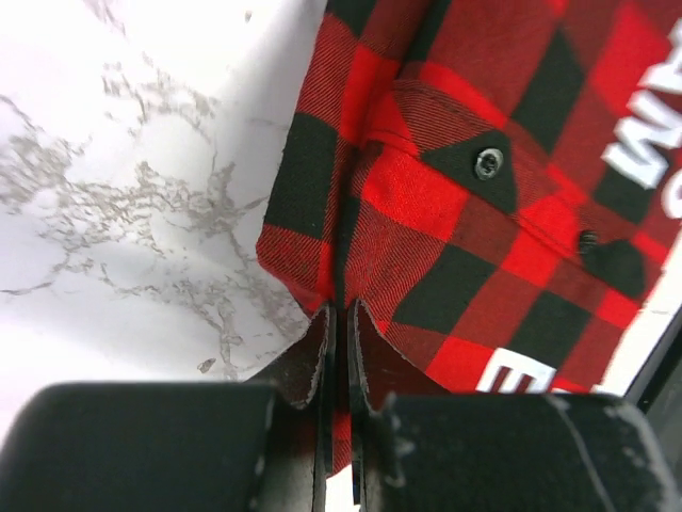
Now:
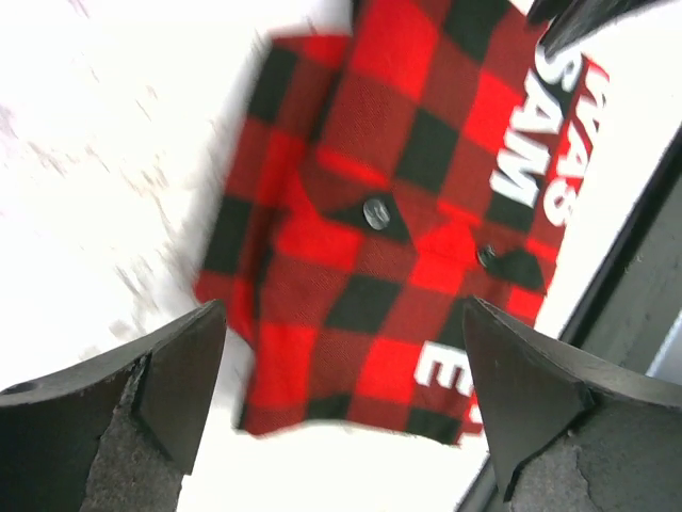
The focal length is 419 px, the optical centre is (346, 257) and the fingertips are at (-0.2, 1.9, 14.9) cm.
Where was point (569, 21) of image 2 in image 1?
out of view
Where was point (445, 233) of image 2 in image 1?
[550, 206]
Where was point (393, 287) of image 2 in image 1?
[482, 267]
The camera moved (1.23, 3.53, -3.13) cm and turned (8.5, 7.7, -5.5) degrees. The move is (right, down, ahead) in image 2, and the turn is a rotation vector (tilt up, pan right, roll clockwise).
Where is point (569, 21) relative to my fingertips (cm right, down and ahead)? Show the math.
Match in image 1: out of view, so can't triangulate
Estimated depth ≈ 17.3 cm
Right of the camera ≈ 9.3 cm
Down from the camera ≈ -9.9 cm
Offset = (right, down, depth) − fingertips = (9.3, -9.9, 17.3) − (-0.2, 1.9, 14.9) = (9.5, -11.8, 2.4) cm
Between the fingers? no
